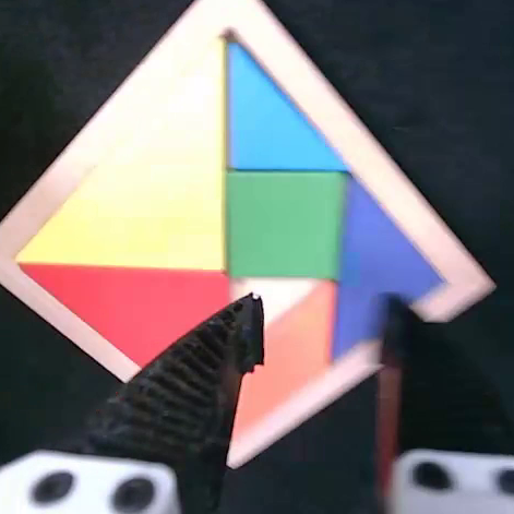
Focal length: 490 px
1. Depth of the dark blue parallelogram @ x=379, y=259 from the viewer, in inches? Digits only.
6
2. Does a 3in opening suffice to grasp the green square @ x=283, y=226 across its width?
yep
3. For the orange triangle @ x=297, y=356 and the blue triangle @ x=269, y=126, whose distance to the camera is larger?
orange triangle
